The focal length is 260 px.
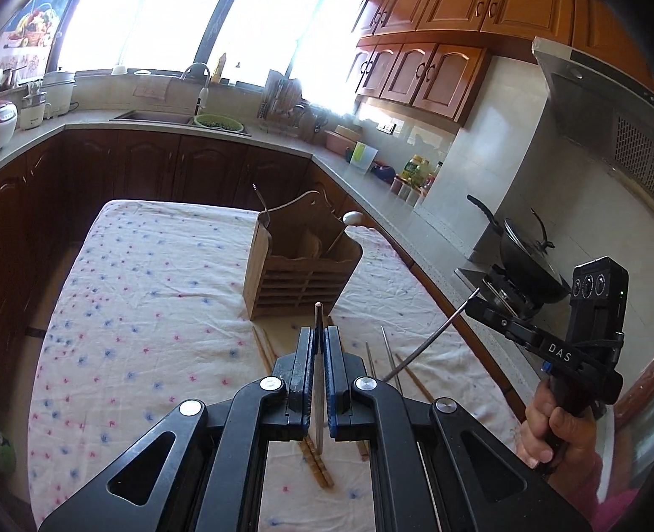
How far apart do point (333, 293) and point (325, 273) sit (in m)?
0.054

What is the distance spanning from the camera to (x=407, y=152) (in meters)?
1.477

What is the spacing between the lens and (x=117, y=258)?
0.335 meters

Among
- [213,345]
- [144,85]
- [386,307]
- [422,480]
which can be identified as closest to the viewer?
[422,480]

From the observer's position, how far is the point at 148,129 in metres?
0.906

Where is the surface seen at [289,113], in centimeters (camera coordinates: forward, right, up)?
(146.0, -23.2, 97.7)

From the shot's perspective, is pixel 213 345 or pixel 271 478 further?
pixel 213 345

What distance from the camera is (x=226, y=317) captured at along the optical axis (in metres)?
0.351

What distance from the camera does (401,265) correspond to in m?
0.722

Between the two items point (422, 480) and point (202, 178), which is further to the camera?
point (202, 178)

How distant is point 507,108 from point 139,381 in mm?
1270

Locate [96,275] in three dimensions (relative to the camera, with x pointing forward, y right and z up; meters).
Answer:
(0.289, -0.358, -0.014)

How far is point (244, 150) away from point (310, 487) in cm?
136.1

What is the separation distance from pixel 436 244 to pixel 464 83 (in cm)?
73.2

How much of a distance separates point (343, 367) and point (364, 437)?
0.029 meters

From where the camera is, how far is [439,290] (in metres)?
0.642

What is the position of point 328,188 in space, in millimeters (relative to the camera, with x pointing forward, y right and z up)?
(1178, 9, 359)

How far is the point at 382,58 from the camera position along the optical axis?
1.240 metres

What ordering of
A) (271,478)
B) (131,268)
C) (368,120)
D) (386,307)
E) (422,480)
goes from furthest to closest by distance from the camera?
(368,120) > (386,307) > (131,268) > (271,478) > (422,480)

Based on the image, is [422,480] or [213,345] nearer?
[422,480]

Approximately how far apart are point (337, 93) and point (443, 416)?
2220 mm

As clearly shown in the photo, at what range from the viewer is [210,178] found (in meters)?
1.221

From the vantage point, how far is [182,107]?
1278 millimetres
